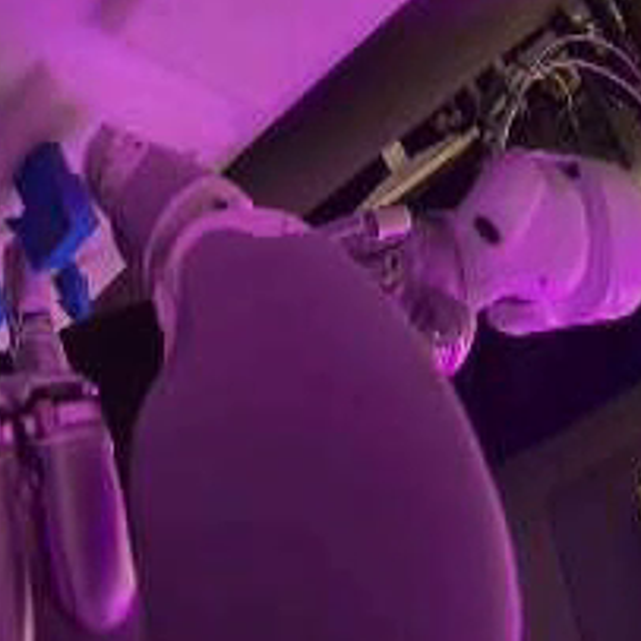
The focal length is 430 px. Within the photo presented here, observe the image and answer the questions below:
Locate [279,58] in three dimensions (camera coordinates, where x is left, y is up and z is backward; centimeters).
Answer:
(1.2, 8.6, -16.5)

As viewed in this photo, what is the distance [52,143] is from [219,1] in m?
0.060

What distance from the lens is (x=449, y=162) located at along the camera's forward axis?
1.494 meters

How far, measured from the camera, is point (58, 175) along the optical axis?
98 mm

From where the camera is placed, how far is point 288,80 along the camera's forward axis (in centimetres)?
19.1

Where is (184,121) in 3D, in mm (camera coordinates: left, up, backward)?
(50, 64, -155)

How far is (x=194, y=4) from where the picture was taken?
10.1 centimetres

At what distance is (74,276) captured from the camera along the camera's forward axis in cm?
19.7

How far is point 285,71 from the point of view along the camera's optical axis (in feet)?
0.593

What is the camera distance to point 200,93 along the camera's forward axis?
0.149 m

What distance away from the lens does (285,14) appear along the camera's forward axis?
138 mm

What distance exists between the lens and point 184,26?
0.348 ft

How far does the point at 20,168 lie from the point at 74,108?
0.073ft

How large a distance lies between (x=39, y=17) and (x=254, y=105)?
0.125 metres

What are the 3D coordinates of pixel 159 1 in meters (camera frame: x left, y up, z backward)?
(0.035, 0.065, -0.090)
